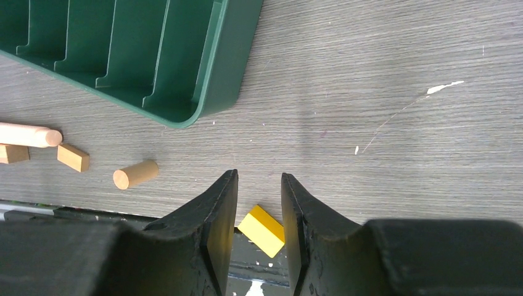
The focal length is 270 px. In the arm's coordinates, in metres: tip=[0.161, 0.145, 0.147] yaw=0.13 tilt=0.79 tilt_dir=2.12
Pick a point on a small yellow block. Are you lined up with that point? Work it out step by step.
Small yellow block: pixel (260, 227)
Where the gripper would land if lowered vertically: (310, 143)
Offset right in the image: about -0.046 m
Offset up in the image: about -0.091 m
Image right, in the arm's axes = (cos(yaw), sin(yaw)) = (cos(0.13), sin(0.13)) = (0.992, 0.130)
Image up, in the arm's axes = (-sin(yaw), cos(yaw)) = (-0.130, 0.992)
Move = offset right * image right + offset up * image up = -0.046 * (0.992, 0.130) + (-0.091) * (-0.130, 0.992) = (-0.034, -0.096) m
Target = tip + move = (0.161, 0.145) + (-0.034, -0.096) = (0.127, 0.049) m
Distance to move = sqrt((-0.034)^2 + (-0.096)^2) = 0.102 m
Lined up (within 0.02 m)? 0.102 >= 0.02, so no
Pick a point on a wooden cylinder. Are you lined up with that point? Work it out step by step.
Wooden cylinder: pixel (139, 172)
Where the gripper would land if lowered vertically: (310, 143)
Offset right in the image: about -0.200 m
Offset up in the image: about -0.042 m
Image right, in the arm's axes = (cos(yaw), sin(yaw)) = (cos(0.13), sin(0.13)) = (0.992, 0.130)
Image up, in the arm's axes = (-sin(yaw), cos(yaw)) = (-0.130, 0.992)
Move = offset right * image right + offset up * image up = -0.200 * (0.992, 0.130) + (-0.042) * (-0.130, 0.992) = (-0.193, -0.068) m
Target = tip + move = (0.161, 0.145) + (-0.193, -0.068) = (-0.032, 0.077) m
Distance to move = sqrt((-0.193)^2 + (-0.068)^2) = 0.205 m
Lined up (within 0.02 m)? 0.205 >= 0.02, so no
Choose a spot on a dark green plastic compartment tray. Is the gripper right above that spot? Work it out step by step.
Dark green plastic compartment tray: pixel (120, 58)
Where the gripper would land if lowered vertically: (310, 143)
Offset right in the image: about -0.184 m
Offset up in the image: about 0.086 m
Image right, in the arm's axes = (cos(yaw), sin(yaw)) = (cos(0.13), sin(0.13)) = (0.992, 0.130)
Image up, in the arm's axes = (-sin(yaw), cos(yaw)) = (-0.130, 0.992)
Move = offset right * image right + offset up * image up = -0.184 * (0.992, 0.130) + 0.086 * (-0.130, 0.992) = (-0.194, 0.061) m
Target = tip + move = (0.161, 0.145) + (-0.194, 0.061) = (-0.033, 0.206) m
Distance to move = sqrt((-0.194)^2 + 0.061^2) = 0.203 m
Lined up (within 0.02 m)? 0.203 >= 0.02, so no
